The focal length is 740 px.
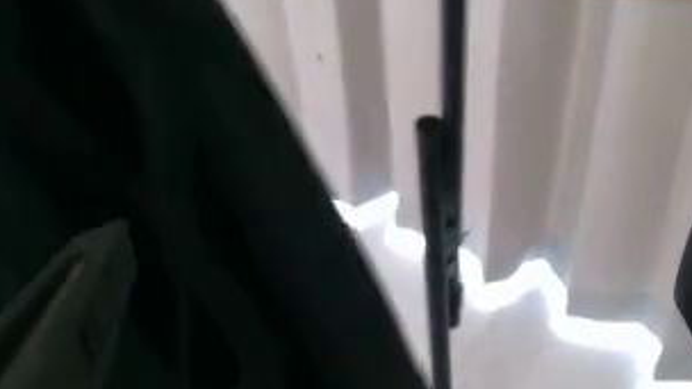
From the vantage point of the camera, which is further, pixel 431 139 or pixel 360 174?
pixel 360 174

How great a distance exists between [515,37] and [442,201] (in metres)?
0.46

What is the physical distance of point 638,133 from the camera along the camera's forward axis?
1.05 metres

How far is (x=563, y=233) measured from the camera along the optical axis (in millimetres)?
1241

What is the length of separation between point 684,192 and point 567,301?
0.32 m

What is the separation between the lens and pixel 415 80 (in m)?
1.27

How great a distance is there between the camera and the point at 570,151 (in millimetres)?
1159

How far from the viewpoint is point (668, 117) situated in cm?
101.2

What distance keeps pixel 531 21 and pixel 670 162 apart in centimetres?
28.2

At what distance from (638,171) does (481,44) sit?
0.976ft

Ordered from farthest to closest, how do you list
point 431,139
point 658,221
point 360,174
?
1. point 360,174
2. point 658,221
3. point 431,139

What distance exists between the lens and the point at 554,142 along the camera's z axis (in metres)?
1.19

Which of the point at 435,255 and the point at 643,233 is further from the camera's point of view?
the point at 643,233

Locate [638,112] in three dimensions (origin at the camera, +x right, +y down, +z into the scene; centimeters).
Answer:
(40.7, -11.3, 102.8)

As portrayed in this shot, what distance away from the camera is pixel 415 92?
4.214ft

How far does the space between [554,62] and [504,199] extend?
268 millimetres

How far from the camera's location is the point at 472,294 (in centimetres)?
139.8

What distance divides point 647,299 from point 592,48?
43.7 cm

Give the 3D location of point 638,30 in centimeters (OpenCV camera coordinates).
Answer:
(38.1, -21.2, 97.0)

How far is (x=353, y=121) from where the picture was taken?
145.7 centimetres

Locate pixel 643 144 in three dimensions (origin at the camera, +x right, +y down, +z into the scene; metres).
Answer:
(0.425, -0.071, 1.052)

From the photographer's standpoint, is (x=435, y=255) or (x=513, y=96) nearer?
(x=435, y=255)

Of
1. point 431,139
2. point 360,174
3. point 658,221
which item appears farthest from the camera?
point 360,174
